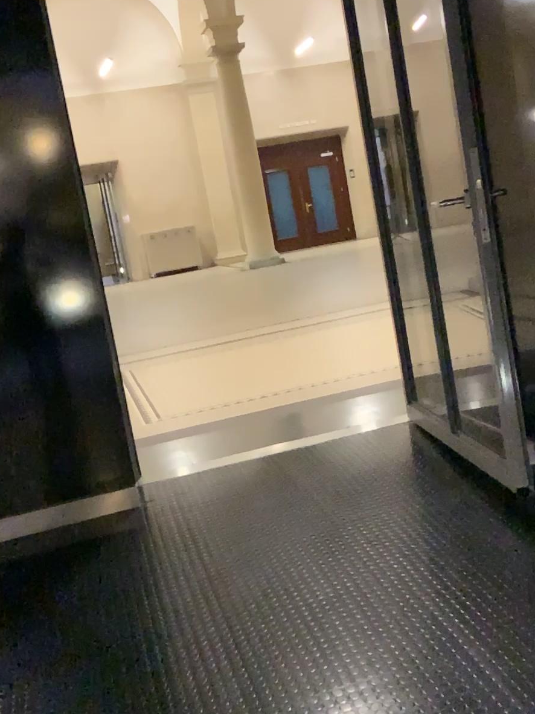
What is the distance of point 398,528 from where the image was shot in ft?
11.2

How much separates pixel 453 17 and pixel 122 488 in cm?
226

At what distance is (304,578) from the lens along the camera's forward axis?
10.4 feet

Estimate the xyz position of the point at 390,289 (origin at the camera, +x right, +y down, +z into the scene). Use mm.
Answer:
(592, -329, 4623)

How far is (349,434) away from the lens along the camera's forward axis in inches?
185

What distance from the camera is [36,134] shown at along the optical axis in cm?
385

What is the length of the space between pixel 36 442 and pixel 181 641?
4.65 ft

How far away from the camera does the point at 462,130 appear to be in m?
3.20

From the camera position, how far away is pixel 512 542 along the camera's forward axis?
3.18 m

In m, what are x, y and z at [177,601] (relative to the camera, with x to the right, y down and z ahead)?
(-0.29, 0.78, 3.15)

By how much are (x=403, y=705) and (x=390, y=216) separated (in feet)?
8.27

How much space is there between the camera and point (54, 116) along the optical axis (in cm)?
388

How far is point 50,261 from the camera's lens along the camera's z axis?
3.92 metres

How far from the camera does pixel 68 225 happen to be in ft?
13.0

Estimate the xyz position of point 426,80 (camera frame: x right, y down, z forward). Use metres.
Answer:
(0.69, -1.21, 4.13)

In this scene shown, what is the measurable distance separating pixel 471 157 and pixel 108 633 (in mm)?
1937
